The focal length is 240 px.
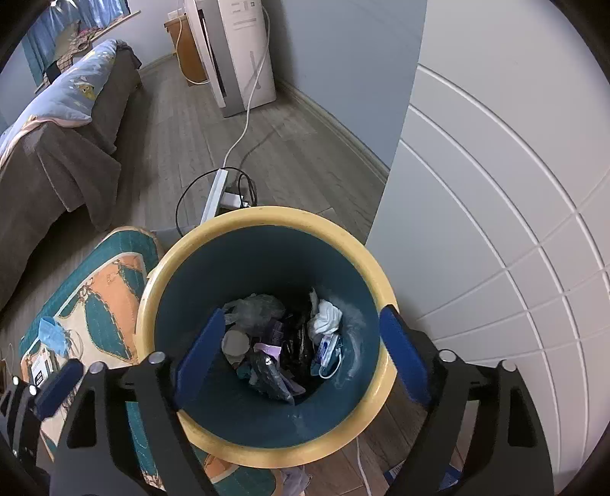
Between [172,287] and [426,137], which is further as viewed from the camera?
[172,287]

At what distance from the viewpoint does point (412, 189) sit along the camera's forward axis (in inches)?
9.31

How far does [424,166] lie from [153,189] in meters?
0.79

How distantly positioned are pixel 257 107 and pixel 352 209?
2.074 feet

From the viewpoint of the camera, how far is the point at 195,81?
107.4 cm

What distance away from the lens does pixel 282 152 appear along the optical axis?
2.233ft

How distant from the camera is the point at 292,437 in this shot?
0.17 meters

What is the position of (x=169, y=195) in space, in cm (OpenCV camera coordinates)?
(-41.7, -17.0, 64.3)

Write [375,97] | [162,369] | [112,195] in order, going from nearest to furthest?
[162,369]
[375,97]
[112,195]

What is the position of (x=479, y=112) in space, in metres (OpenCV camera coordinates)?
(0.129, -0.100, 0.111)

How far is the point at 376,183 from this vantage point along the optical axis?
581 mm

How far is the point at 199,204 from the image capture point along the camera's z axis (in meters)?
0.61

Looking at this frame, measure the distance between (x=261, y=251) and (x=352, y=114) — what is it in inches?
18.78

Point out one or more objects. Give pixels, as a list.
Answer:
- patterned teal-and-orange mat (103, 305)

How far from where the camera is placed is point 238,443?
154mm

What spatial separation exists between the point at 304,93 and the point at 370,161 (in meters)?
0.40

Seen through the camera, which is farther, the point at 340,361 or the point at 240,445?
the point at 340,361

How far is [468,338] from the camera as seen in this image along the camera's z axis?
0.22 m
